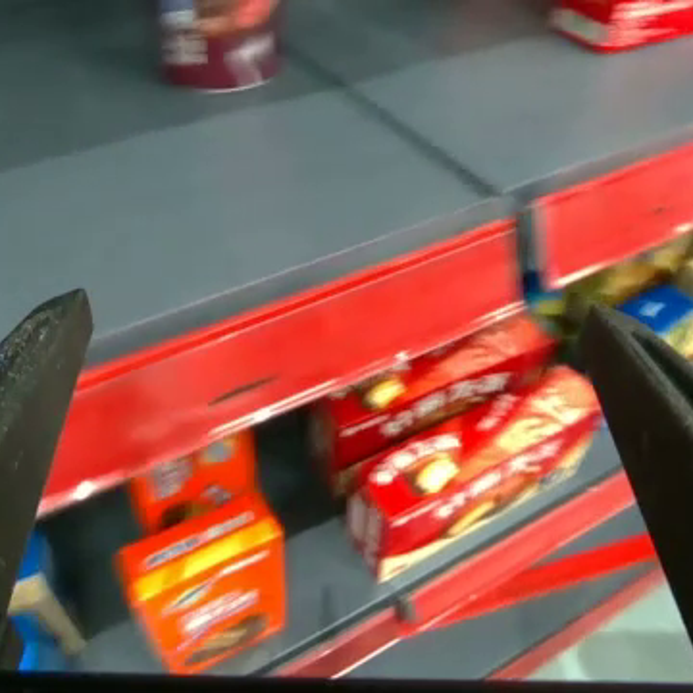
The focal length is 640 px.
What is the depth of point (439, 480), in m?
0.51
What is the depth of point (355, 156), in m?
0.28
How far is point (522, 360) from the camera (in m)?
0.61
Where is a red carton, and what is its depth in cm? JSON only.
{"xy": [474, 464], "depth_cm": 52.0}
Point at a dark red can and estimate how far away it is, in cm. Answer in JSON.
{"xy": [218, 31], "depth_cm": 30.1}
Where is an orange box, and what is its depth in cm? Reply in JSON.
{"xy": [201, 570], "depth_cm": 40.2}
